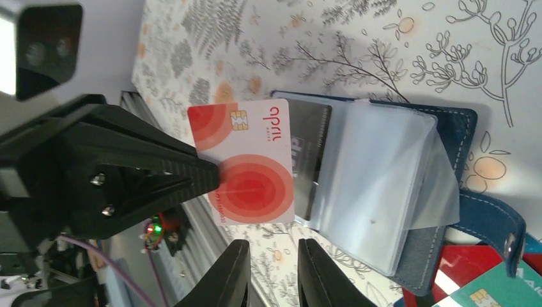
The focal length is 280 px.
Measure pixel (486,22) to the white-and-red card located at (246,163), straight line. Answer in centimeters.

approx. 14.2 centimeters

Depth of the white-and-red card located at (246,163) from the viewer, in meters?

approx. 0.155 meters

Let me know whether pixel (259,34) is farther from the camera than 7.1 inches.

yes

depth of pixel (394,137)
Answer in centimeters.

approx. 15.2 centimeters

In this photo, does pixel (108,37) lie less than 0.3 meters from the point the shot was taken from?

no

